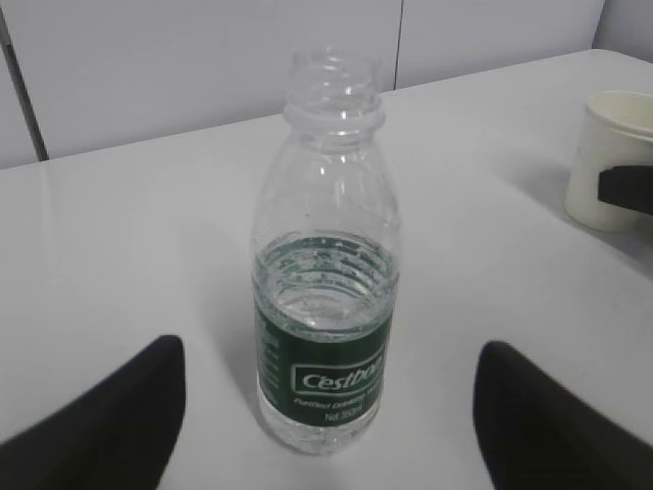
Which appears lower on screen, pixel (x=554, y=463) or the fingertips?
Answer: Pixel (x=554, y=463)
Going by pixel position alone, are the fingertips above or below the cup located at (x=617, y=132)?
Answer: Below
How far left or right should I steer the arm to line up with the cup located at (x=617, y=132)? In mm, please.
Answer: Right 190 millimeters
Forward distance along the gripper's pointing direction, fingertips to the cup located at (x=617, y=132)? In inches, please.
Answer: Around 9.3 inches
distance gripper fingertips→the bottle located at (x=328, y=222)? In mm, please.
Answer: Around 68 millimeters
